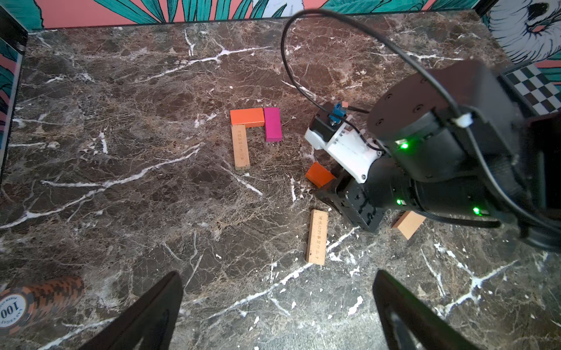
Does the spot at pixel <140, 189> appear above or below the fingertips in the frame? Above.
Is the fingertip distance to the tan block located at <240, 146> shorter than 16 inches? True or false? True.
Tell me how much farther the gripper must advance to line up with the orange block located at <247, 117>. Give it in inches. 11.6
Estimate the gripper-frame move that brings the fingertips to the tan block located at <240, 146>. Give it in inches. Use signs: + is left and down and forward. (+2.3, +1.2, +10.0)
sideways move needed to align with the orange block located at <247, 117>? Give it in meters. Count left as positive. +0.051
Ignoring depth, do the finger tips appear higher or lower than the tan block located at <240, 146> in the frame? Lower.
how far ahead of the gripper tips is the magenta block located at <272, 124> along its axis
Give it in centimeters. 29.1
